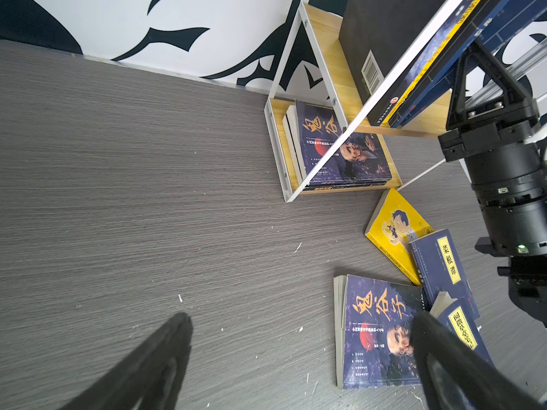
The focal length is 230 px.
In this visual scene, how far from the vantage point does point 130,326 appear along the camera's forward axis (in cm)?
29.6

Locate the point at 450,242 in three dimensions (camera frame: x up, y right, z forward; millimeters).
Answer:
(-80, 406, 484)

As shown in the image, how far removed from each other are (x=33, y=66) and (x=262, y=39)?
356 millimetres

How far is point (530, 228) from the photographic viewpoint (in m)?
0.186

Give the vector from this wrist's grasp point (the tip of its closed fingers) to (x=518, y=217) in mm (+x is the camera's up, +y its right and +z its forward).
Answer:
(36, 219, 95)

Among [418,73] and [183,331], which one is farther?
[418,73]

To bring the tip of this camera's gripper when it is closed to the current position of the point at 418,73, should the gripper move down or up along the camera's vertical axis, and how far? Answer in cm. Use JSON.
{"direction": "up", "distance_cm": 16.2}

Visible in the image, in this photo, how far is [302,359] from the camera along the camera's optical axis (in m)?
0.340

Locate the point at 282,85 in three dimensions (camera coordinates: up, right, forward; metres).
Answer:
(0.272, 0.025, 0.547)

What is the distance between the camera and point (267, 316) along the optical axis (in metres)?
0.346

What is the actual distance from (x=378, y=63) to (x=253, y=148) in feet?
0.881

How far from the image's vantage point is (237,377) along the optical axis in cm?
30.8

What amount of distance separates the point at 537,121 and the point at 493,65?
0.202 feet

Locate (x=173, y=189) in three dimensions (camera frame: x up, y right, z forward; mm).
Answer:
(24, -150, 372)

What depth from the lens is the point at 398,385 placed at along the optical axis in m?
0.358

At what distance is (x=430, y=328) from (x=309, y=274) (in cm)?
32.0

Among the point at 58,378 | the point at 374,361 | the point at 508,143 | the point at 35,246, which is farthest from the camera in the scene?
the point at 374,361

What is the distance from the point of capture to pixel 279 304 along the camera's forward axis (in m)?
0.357

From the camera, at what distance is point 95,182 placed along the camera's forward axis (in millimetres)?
342

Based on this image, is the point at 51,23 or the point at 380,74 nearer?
the point at 380,74

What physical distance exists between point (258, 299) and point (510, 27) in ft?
1.323

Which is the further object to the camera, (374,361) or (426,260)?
(426,260)

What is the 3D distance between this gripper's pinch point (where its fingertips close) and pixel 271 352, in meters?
0.276

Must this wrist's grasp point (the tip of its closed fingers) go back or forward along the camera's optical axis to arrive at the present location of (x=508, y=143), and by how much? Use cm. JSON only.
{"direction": "forward", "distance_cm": 8.1}

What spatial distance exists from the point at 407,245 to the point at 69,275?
54.9 centimetres

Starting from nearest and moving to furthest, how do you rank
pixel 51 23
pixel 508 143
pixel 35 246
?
pixel 508 143 → pixel 35 246 → pixel 51 23

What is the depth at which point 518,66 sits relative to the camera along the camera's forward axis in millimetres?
587
